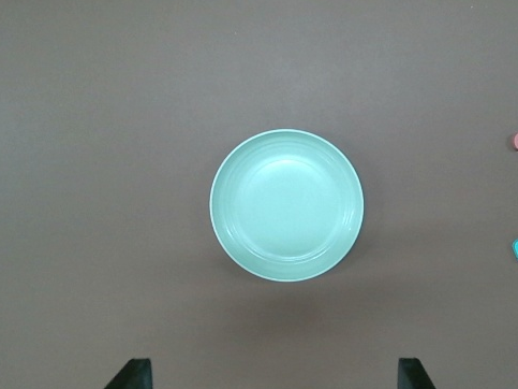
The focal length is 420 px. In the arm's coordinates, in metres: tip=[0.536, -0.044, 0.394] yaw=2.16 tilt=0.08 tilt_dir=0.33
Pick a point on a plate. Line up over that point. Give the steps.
Plate: pixel (285, 204)
Going straight down, the gripper lands at: (300, 208)
Offset right in the picture ≈ -0.020 m
Offset up in the picture ≈ 0.005 m
Picture right, in the arm's axes = (cos(yaw), sin(yaw)) = (cos(2.16), sin(2.16)) = (-0.556, 0.831)
Picture up, in the arm's axes = (-sin(yaw), cos(yaw)) = (-0.831, -0.556)
Move = offset right * picture right + offset up * picture up = -0.020 * (-0.556, 0.831) + 0.005 * (-0.831, -0.556) = (0.007, -0.019) m
New position = tip + move = (0.536, -0.044) + (0.007, -0.019) = (0.543, -0.063) m
Length of the move = sqrt(0.007^2 + (-0.019)^2) = 0.02025 m
Lined up to begin with (within 0.02 m)? 0.02025 >= 0.02, so no
